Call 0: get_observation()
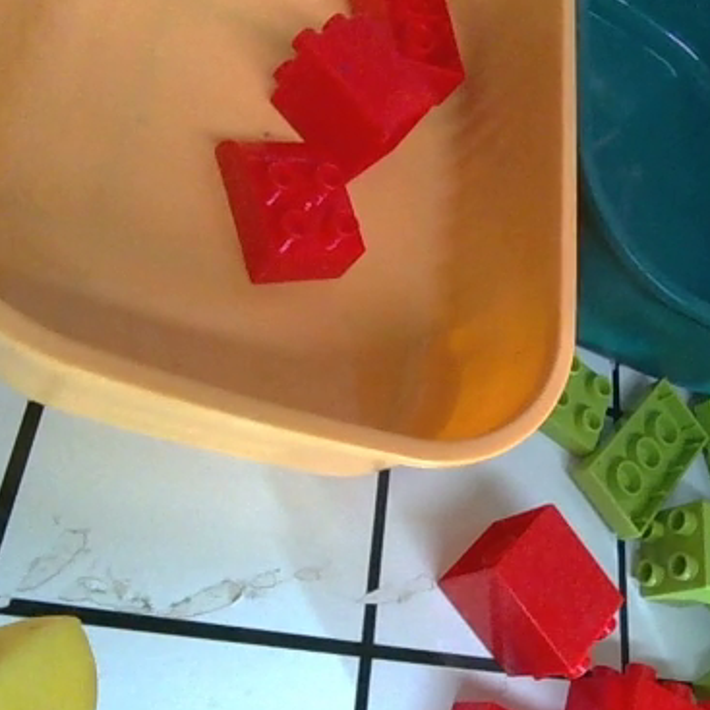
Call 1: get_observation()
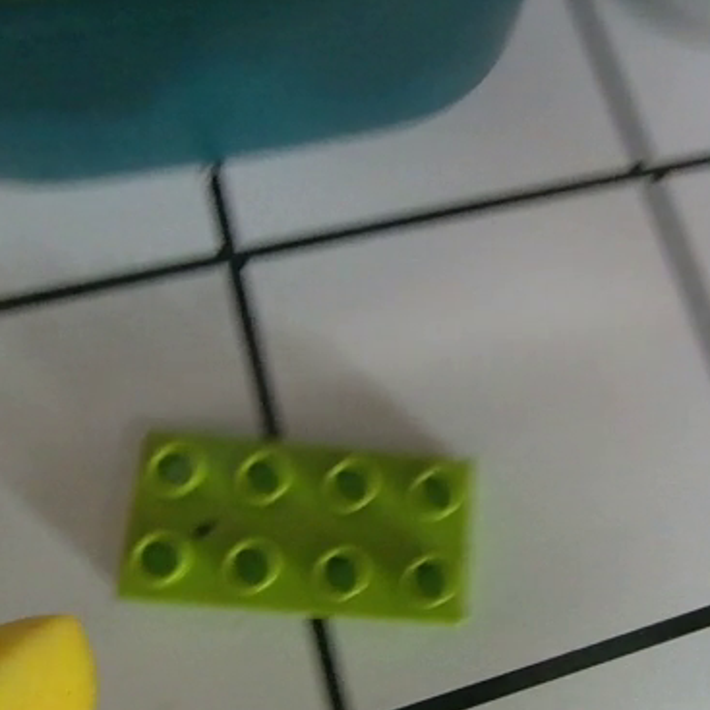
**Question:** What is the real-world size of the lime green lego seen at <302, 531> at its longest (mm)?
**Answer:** From one end to the other, the lime green lego seen at <302, 531> is roughly 62 mm.

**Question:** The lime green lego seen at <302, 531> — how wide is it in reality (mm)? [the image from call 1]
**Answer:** The true width of the lime green lego seen at <302, 531> is 30 mm.

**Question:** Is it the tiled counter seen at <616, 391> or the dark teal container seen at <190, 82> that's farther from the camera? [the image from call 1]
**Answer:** Between the tiled counter seen at <616, 391> and the dark teal container seen at <190, 82>, the one lying at greater depth is the tiled counter.

